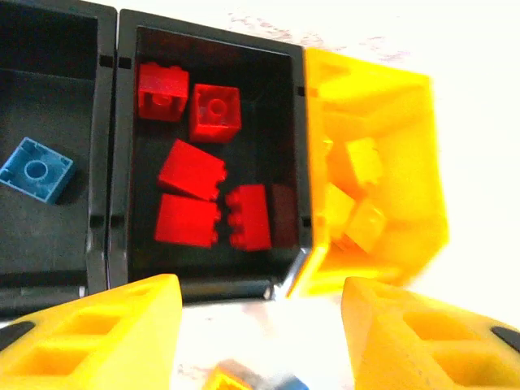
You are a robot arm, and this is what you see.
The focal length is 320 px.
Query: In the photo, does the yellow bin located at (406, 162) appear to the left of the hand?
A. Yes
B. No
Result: B
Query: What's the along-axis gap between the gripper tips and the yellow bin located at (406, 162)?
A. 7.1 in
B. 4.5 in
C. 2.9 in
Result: A
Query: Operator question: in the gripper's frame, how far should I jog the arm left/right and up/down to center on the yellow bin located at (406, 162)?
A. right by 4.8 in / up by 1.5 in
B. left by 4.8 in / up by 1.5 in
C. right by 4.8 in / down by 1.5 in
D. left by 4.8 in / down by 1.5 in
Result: C
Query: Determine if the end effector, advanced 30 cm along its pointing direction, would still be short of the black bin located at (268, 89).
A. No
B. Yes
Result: A
